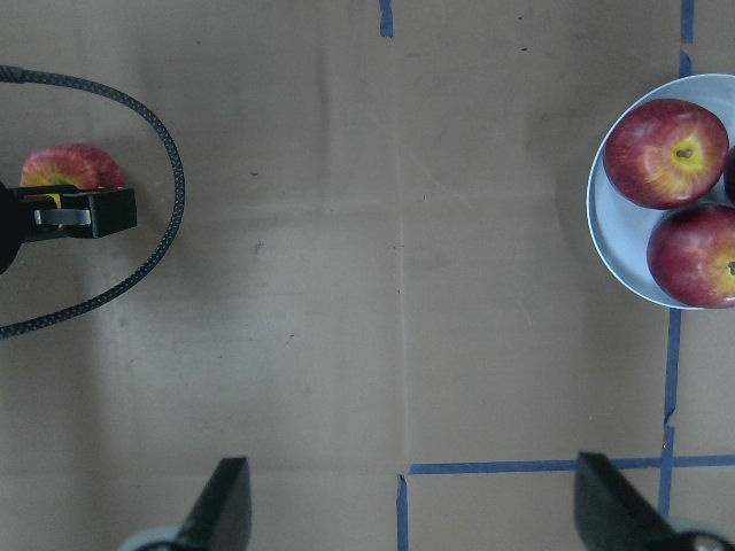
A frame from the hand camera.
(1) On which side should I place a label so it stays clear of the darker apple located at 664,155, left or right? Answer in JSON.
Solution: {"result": "left"}
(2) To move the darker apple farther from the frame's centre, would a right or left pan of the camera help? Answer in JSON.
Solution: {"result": "left"}
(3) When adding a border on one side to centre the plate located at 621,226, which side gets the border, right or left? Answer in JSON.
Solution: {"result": "right"}
